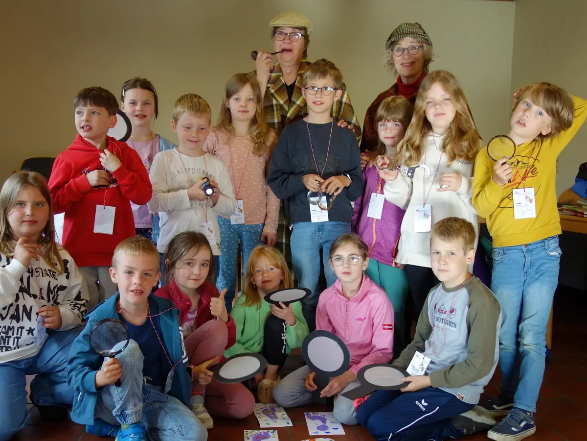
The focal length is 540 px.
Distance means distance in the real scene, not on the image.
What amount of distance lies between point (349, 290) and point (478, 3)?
19.1 feet

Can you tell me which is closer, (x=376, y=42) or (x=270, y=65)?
(x=270, y=65)

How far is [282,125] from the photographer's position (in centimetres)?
338

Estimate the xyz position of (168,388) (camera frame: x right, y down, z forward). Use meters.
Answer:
(-0.53, 0.71, 2.26)

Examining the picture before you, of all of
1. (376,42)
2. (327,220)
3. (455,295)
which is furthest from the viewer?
(376,42)

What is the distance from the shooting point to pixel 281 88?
339cm

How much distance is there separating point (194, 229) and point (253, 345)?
706 mm

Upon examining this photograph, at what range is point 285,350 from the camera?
286 cm

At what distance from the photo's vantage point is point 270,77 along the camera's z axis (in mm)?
3411

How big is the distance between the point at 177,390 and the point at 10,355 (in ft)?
2.38

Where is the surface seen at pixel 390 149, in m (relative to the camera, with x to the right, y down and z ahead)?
(0.55, -0.40, 3.13)

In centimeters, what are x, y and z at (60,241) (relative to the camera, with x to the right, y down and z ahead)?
(-169, 15, 383)

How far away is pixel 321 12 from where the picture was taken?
6.87 meters

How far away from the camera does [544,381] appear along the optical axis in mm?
3109

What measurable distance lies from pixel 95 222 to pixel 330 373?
1.38 metres

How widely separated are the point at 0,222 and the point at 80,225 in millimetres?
438

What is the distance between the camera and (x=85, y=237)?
2.69 m

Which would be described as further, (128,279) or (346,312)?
(346,312)

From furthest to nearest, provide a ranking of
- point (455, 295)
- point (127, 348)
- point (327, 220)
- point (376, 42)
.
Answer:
point (376, 42) → point (327, 220) → point (455, 295) → point (127, 348)

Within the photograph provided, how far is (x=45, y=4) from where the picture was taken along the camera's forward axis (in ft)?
21.1

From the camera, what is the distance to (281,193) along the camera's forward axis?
2.98 m

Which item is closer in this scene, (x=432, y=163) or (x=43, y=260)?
(x=43, y=260)

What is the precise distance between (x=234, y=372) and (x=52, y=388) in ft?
2.74
